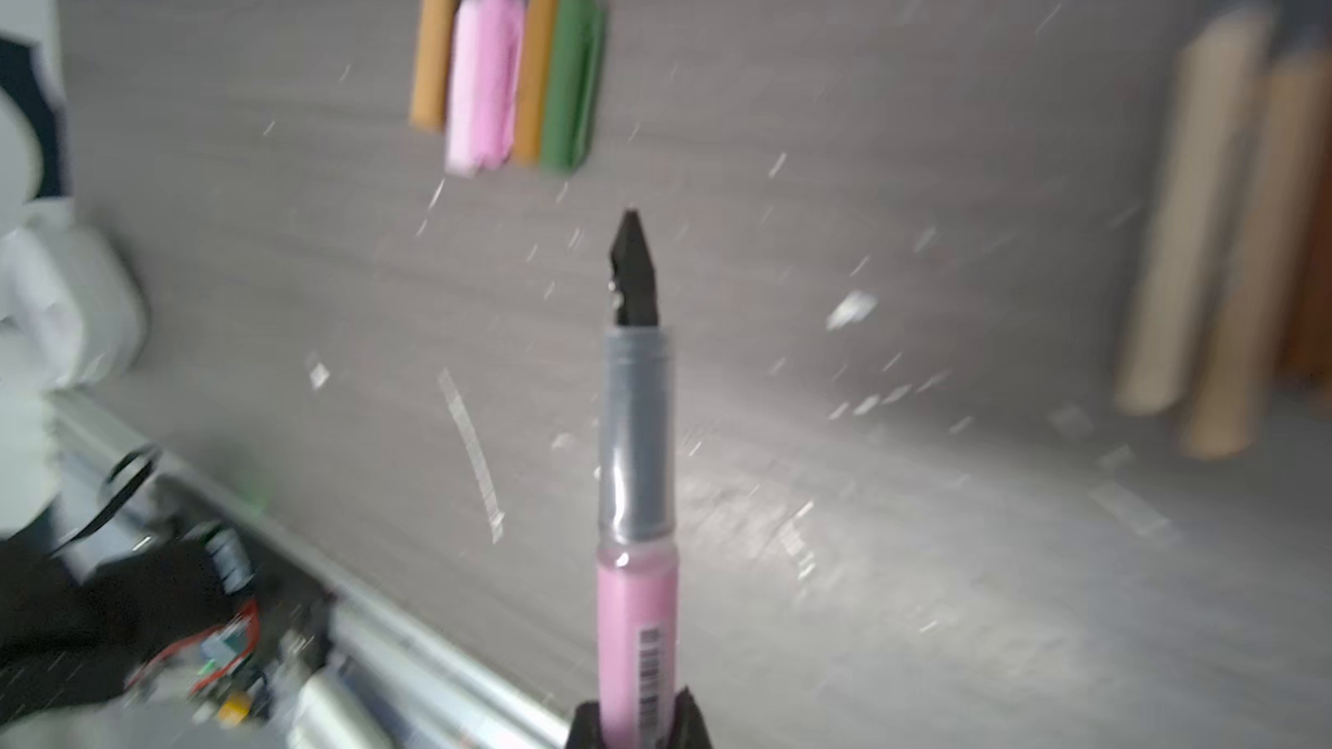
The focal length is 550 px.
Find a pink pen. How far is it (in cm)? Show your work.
Position in the image: (639, 561)
Edges: (597, 555), (677, 555)
Size in pixels = 677 - 597 = 80 px
Actual size ~ 1.2 cm
Depth = focal length * actual size / size in pixels = 550 * 1.2 / 80 = 8.2 cm
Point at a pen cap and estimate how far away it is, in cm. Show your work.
Position in the image: (639, 473)
Edges: (600, 435), (672, 435)
Size in pixels = 672 - 600 = 72 px
Actual size ~ 1.0 cm
Depth = focal length * actual size / size in pixels = 550 * 1.0 / 72 = 7.6 cm
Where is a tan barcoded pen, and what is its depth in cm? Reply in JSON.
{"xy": [1222, 56], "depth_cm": 12.1}
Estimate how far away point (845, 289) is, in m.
0.172
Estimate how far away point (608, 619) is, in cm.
8.4
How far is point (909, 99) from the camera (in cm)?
15.7
